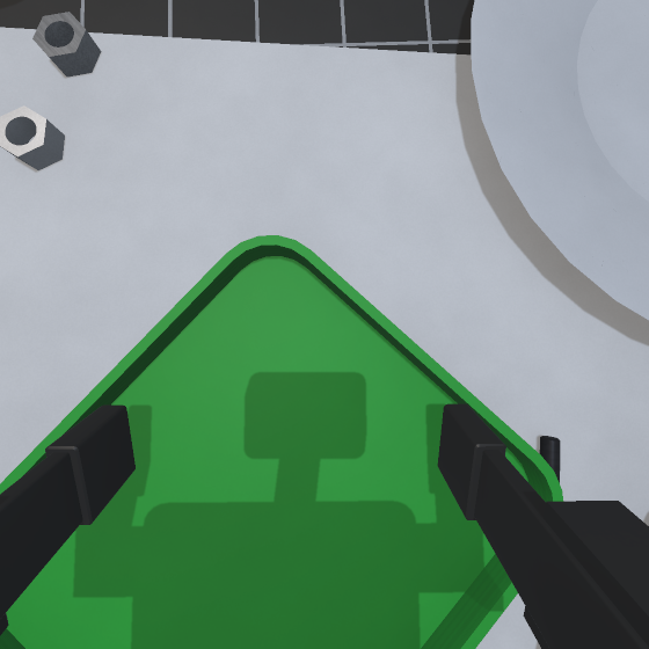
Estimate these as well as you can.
What's the depth to the nut at pixel (23,131)? (in inches) Digits only. 5.5
What's the depth to the tray at pixel (276,482)? (in inches) Digits only. 5.0
What's the depth to the spot at (307,237)? (in inches) Digits only. 5.6
What's the depth to the spot at (139,20)? (in inches) Digits only. 6.0
What's the depth to the spot at (263,198)? (in inches) Digits only. 5.6
What's the depth to the spot at (277,325)? (in inches) Digits only. 5.3
How long would a straight line from the nut at pixel (23,131) to the tray at pixel (276,482) be? (in inches) Digits only. 7.1
